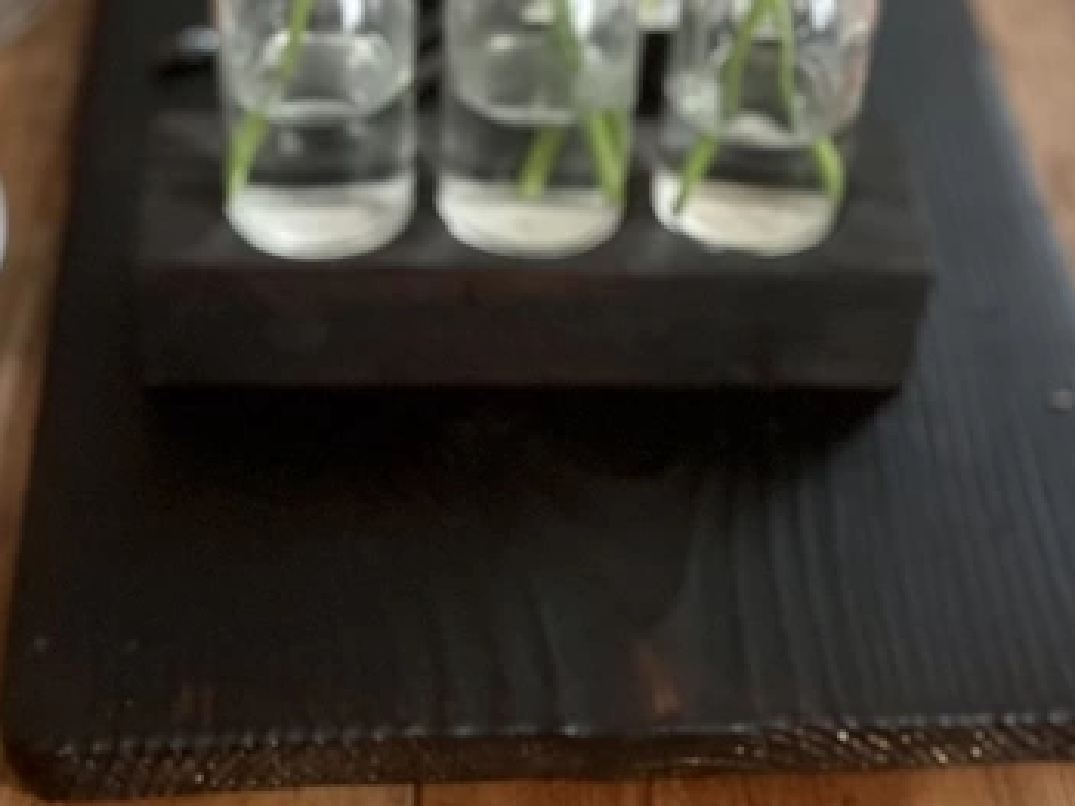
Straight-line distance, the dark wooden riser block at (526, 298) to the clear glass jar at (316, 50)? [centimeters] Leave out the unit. 7.9
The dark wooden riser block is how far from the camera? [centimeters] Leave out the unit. 72.2
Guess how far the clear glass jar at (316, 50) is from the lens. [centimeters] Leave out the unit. 71.2
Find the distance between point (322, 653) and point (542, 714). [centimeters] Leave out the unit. 5.6
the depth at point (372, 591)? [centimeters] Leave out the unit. 71.9
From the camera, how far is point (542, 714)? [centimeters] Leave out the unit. 69.0
